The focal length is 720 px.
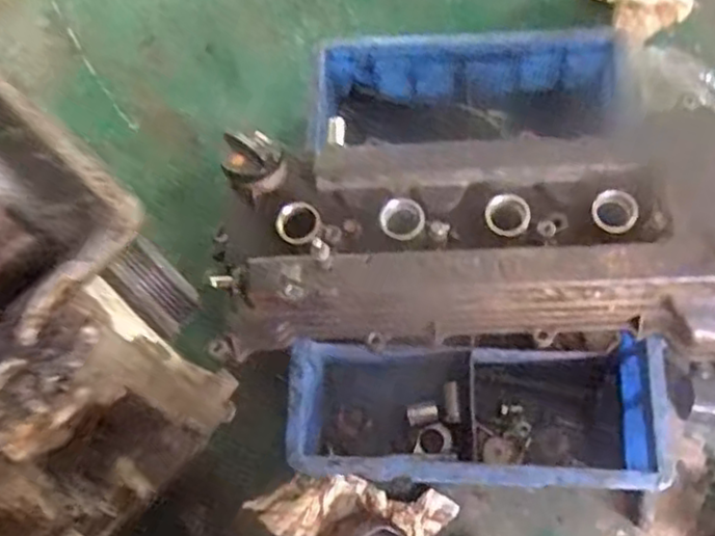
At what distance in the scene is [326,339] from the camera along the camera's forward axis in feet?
2.07

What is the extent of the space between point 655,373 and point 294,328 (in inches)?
12.15

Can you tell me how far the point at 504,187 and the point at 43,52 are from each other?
609mm

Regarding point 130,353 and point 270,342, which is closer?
point 130,353

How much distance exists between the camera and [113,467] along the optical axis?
0.52m

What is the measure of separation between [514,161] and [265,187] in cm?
21.4

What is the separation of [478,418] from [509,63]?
0.37 meters

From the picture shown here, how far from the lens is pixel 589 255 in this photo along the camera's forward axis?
0.55 m

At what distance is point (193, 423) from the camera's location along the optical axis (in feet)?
1.44

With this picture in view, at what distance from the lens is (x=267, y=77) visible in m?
0.87

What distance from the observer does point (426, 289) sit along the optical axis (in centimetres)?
57.4

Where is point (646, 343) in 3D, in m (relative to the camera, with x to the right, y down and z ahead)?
(0.245, 0.064, 0.599)

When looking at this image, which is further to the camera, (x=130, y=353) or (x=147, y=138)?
(x=147, y=138)

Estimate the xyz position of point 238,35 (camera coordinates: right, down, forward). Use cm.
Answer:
(-14.4, -28.2, 88.2)

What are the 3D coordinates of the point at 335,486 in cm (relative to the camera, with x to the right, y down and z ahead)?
(-2.0, 19.9, 65.5)

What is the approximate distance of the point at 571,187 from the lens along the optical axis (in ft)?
1.95

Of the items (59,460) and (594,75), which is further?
(594,75)

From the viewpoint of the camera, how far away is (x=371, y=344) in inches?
24.58

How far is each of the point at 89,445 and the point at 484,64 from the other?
20.88 inches

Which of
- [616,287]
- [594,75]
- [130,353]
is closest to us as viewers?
[130,353]

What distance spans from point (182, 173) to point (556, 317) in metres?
0.46

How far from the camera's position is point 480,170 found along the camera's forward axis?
609 mm

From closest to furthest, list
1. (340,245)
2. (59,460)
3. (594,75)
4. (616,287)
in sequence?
1. (59,460)
2. (616,287)
3. (340,245)
4. (594,75)
